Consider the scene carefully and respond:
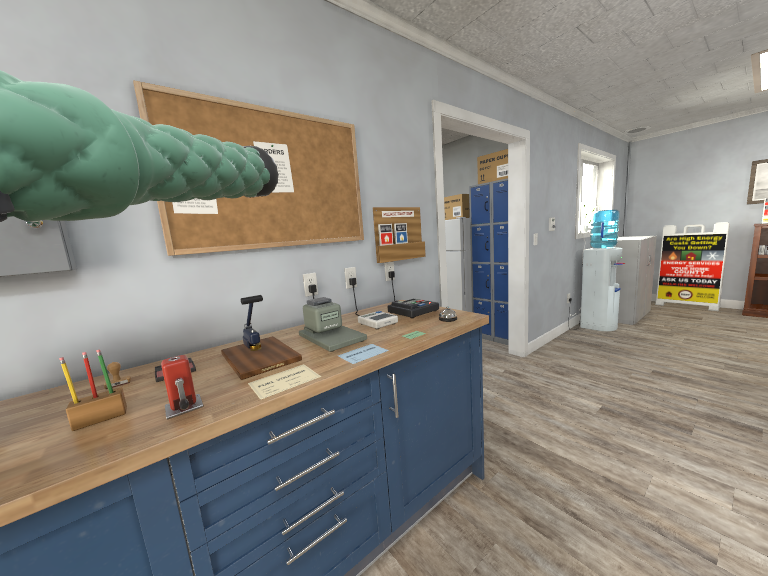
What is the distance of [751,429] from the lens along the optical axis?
179.2 cm

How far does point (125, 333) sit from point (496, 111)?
8.969ft

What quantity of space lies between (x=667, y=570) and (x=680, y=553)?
11.5 cm

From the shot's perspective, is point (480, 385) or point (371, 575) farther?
point (480, 385)

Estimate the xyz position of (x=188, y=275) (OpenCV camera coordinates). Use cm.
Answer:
(-77.7, -5.0, 117.8)

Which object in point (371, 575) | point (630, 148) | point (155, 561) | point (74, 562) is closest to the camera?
point (74, 562)

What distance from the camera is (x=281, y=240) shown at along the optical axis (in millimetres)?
1380

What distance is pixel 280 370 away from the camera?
961mm

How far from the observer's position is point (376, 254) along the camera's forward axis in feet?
5.713

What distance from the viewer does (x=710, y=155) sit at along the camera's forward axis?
3945 mm

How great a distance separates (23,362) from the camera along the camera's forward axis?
36.55 inches

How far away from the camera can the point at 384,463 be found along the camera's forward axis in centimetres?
111.5

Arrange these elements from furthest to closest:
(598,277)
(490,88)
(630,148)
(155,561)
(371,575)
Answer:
(630,148) → (598,277) → (490,88) → (371,575) → (155,561)

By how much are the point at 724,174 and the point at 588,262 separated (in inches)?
93.02

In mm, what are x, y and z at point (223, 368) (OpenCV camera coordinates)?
(-547, 275, 1011)

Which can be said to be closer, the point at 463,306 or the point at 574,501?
the point at 574,501

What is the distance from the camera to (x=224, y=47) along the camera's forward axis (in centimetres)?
118.5

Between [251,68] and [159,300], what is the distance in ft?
3.363

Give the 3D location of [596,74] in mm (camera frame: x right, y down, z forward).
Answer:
(1762, -1771, 2459)

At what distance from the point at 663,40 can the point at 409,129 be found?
193.9cm

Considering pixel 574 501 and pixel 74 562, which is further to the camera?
pixel 574 501

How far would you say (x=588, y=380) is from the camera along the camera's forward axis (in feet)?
8.137

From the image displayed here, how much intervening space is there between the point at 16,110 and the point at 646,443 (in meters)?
2.600
